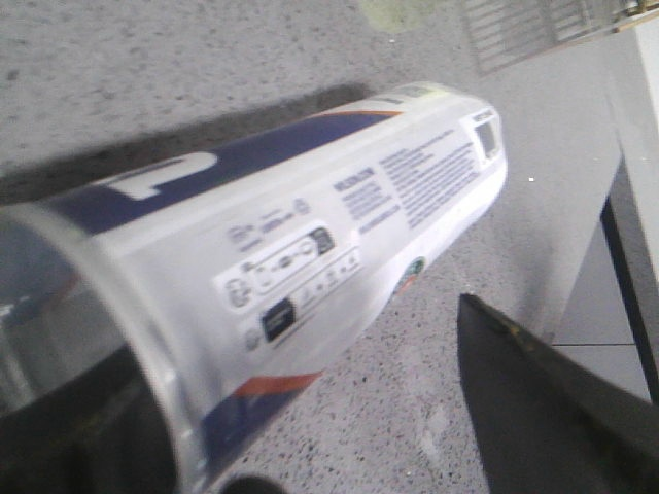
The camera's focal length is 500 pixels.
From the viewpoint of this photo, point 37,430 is 7 centimeters away.
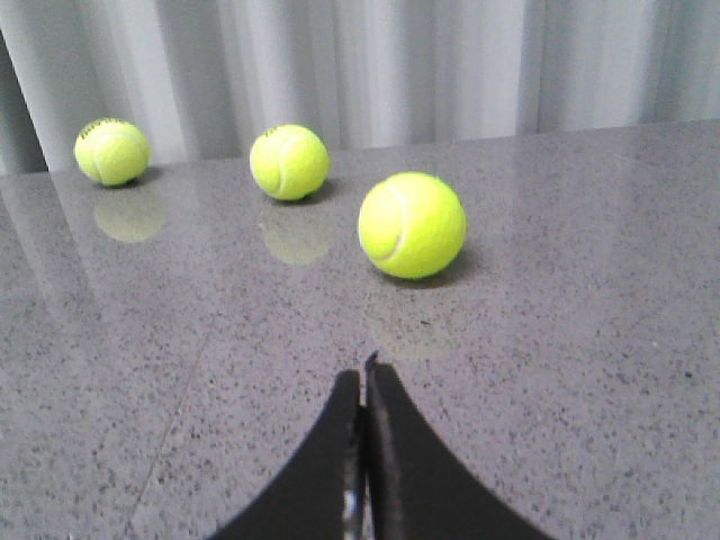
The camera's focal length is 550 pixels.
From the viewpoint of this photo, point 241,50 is 60 centimeters away.
